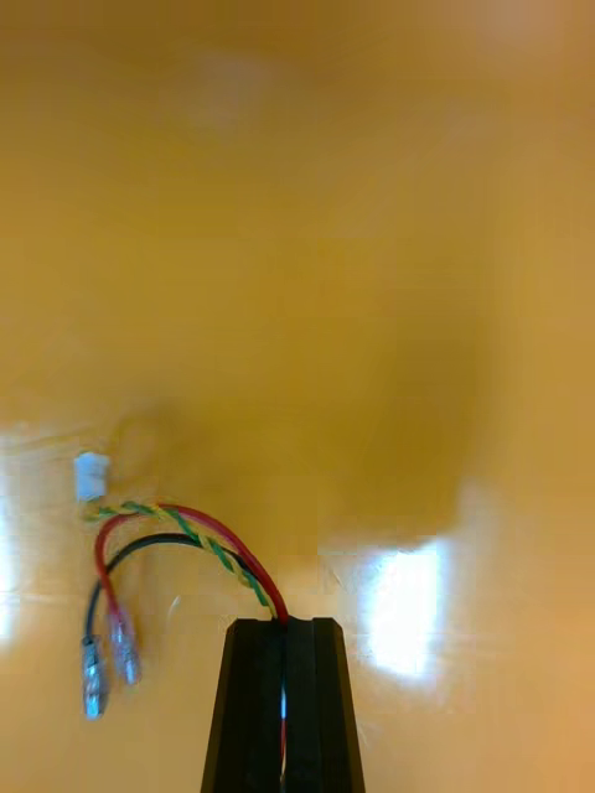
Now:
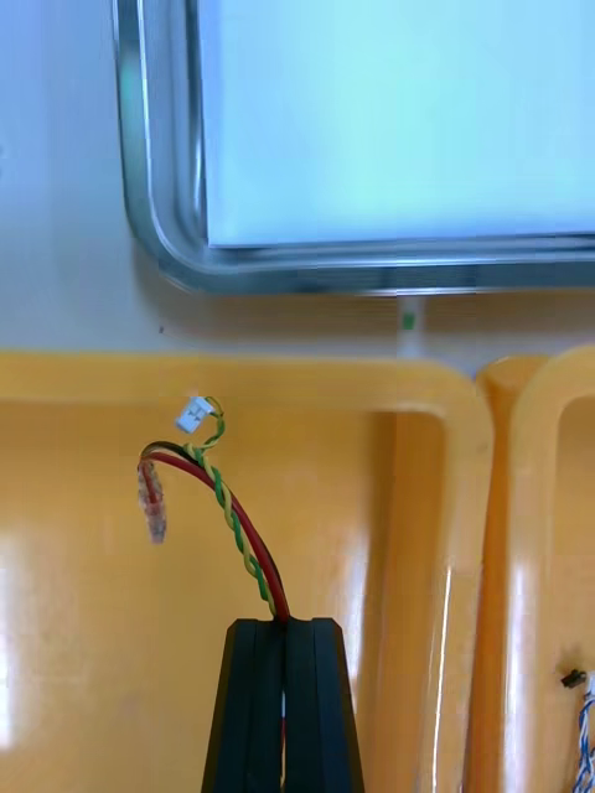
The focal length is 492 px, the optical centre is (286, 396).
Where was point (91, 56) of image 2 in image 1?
out of view
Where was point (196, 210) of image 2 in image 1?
out of view
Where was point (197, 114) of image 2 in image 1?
out of view
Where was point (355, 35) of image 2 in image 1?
out of view
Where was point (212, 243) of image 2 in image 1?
out of view
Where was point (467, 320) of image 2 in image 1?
out of view
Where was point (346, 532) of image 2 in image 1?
out of view
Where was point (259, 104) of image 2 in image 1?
out of view
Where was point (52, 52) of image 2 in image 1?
out of view
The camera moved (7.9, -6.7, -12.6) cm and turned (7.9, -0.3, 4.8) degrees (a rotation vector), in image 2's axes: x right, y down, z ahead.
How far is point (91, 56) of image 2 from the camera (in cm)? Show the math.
Match in image 1: out of view, so can't triangulate
Depth by eye: about 20.7 cm
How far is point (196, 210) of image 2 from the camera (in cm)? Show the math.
Match in image 1: out of view, so can't triangulate
Depth by eye: about 20.6 cm
